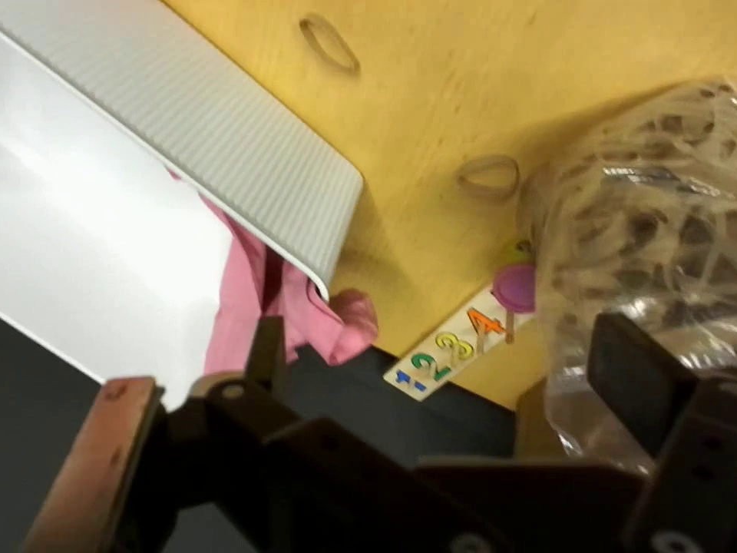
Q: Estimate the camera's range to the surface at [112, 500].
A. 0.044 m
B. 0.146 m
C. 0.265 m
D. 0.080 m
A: D.
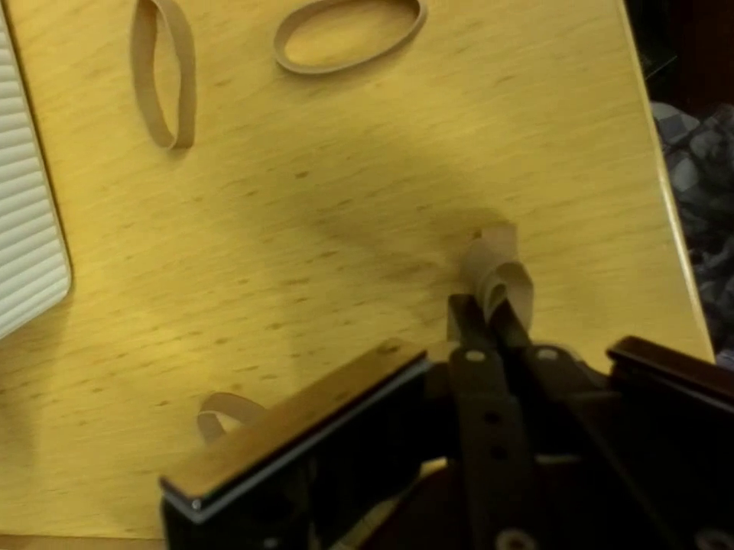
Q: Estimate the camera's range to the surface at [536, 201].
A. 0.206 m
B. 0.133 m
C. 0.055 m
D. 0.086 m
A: A.
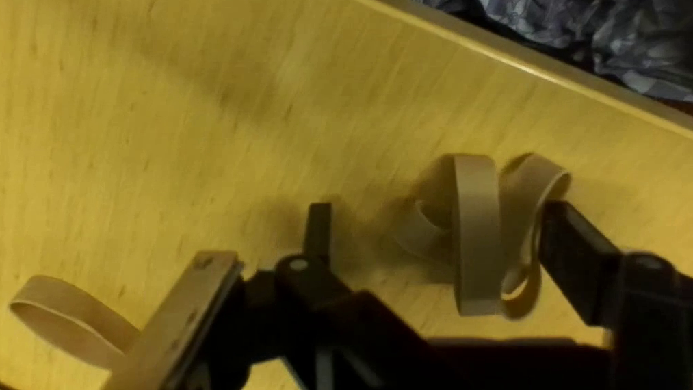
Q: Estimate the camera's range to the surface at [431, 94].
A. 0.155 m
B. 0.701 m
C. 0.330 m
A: A.
